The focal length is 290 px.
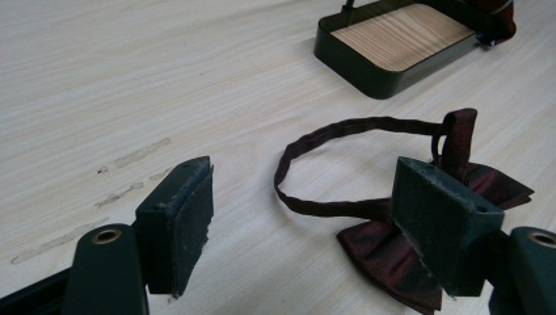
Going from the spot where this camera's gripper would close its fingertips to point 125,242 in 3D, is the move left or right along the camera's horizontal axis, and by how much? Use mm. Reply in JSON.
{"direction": "left", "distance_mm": 44}

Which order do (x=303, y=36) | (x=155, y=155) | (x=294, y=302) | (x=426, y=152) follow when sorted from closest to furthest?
1. (x=294, y=302)
2. (x=155, y=155)
3. (x=426, y=152)
4. (x=303, y=36)

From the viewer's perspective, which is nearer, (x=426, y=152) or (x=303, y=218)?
(x=303, y=218)

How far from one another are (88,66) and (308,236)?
0.235 meters

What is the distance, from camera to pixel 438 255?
0.076 metres

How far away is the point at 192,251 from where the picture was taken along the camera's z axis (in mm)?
82

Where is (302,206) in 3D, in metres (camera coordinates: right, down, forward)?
(0.014, 0.029, 0.166)

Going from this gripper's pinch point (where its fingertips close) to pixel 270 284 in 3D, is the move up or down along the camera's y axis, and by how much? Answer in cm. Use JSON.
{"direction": "down", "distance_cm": 6.1}

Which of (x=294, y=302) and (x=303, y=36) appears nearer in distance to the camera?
(x=294, y=302)

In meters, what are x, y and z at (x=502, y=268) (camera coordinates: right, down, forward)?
(0.050, 0.025, 0.062)

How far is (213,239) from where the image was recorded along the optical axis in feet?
0.540

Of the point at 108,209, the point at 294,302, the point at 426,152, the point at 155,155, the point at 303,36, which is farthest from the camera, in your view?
the point at 303,36

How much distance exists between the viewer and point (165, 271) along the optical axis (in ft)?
0.233

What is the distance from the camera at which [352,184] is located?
19.7cm

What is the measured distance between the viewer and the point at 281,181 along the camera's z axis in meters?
0.193

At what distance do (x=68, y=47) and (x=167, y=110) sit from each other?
0.128 meters

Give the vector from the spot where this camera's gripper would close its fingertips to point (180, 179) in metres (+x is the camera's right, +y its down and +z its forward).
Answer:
(-0.038, -0.001, -0.031)

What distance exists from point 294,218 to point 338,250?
1.27 inches

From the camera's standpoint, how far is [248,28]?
0.306 metres

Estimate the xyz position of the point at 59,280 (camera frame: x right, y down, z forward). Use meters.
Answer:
(-0.046, 0.026, 0.060)

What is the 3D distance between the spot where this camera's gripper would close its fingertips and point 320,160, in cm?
9.6

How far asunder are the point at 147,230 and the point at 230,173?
0.408 ft

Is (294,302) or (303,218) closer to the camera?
(294,302)

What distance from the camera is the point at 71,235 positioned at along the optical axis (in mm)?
158

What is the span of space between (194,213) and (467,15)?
0.397 meters

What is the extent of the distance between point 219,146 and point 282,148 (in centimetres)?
4.6

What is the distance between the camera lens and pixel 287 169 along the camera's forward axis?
0.639 feet
